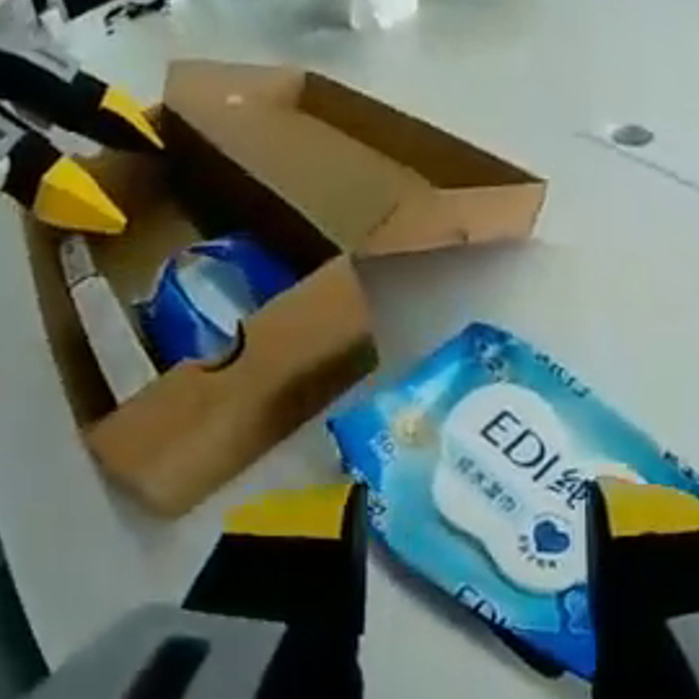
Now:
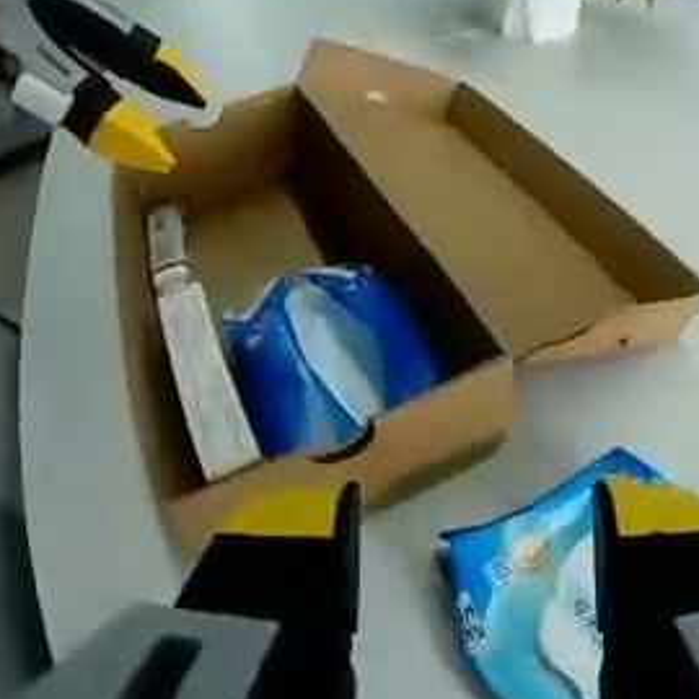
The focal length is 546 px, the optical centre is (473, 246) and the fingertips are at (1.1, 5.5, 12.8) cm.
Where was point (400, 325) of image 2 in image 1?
[269, 265]
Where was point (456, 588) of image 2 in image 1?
[347, 467]
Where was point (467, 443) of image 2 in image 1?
[335, 341]
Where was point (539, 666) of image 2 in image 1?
[442, 529]
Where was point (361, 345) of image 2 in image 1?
[237, 287]
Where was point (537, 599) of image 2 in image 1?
[425, 466]
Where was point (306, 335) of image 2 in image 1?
[195, 292]
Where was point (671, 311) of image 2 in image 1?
[507, 206]
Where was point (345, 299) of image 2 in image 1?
[223, 257]
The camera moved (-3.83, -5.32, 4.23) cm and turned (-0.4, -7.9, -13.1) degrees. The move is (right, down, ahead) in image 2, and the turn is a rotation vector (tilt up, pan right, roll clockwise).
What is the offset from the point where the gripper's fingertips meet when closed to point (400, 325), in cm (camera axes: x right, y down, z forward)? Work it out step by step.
Match in image 1: (269, 265)
Lens distortion: small
With the camera's turn undone = (269, 265) rotated by (0.4, 7.9, 13.1) degrees = (352, 224)
Disparity in y = 224 - 325 = -101 px
Pixels from centre = 224 - 246 = -22 px
Depth = (focal length * move down - pixels from centre * move ahead) / disparity = (546 * (-5.32) - (-22) * 4.23) / (-101) = (-2904.72 - (-93.06)) / (-101) = -2811.66 / (-101) = 27.8 cm
Right of the camera = (x - centre x) * depth / focal length = (400 - 473) * 27.8 / 546 = -3.7 cm
Down from the camera = (y - centre y) * depth / focal length = (325 - 246) * 27.8 / 546 = 4.0 cm
Offset = (right, down, depth) - fingertips = (-3.7, 4.0, 27.8) - (1.1, 5.5, 12.8) = (-4.8, -1.5, 15.0) cm
If I closed now, would that point be between the fingertips? no
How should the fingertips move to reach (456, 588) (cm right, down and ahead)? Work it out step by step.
Match in image 1: (347, 467)
Lens distortion: too large to triangulate
Estimated depth ~ 18.8 cm
Right of the camera ~ -0.7 cm
Down from the camera ~ 13.8 cm
Offset = (right, down, depth) - fingertips = (-0.7, 13.8, 18.8) - (1.1, 5.5, 12.8) = (-1.8, 8.3, 6.0) cm
If I closed now, would that point be between the fingertips? no
